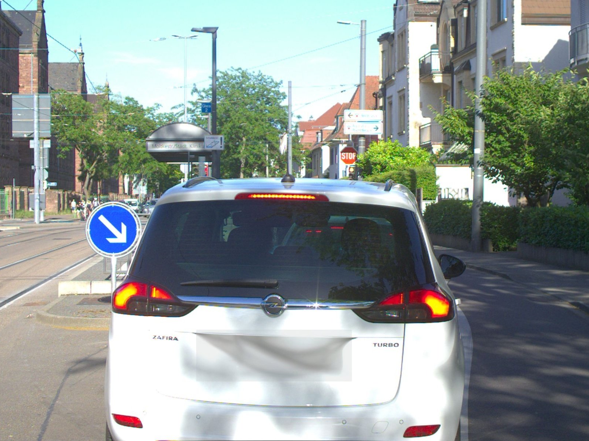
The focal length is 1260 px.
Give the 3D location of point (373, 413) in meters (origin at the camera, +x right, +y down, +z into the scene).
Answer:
(0.37, 0.89, 5.85)

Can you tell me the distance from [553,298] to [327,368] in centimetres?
1498

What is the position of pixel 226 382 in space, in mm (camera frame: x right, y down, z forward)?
(-319, 750, 5871)

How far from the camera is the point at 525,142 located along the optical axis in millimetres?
34476

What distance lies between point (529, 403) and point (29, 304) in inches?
386

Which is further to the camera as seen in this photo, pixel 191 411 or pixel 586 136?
pixel 586 136

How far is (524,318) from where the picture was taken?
1684 cm

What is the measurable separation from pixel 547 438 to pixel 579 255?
19140mm

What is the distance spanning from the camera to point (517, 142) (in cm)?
3443

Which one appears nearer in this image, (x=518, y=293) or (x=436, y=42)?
(x=518, y=293)

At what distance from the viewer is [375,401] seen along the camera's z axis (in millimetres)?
5811

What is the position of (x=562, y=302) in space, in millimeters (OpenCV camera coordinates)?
(4153, 1261, 19633)

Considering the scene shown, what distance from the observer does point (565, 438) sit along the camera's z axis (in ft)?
27.7

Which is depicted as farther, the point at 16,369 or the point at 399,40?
the point at 399,40

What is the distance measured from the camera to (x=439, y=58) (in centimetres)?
6521

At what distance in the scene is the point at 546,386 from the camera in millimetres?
10836

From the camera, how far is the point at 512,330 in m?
15.4

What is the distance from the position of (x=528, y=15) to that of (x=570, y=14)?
1631mm

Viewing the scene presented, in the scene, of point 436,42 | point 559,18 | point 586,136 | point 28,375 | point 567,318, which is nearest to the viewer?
point 28,375

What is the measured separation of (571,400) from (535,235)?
20.7 metres

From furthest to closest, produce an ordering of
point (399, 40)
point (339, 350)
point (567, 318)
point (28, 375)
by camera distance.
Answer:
point (399, 40) > point (567, 318) > point (28, 375) > point (339, 350)

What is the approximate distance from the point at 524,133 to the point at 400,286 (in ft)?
93.3

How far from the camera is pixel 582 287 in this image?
2236cm
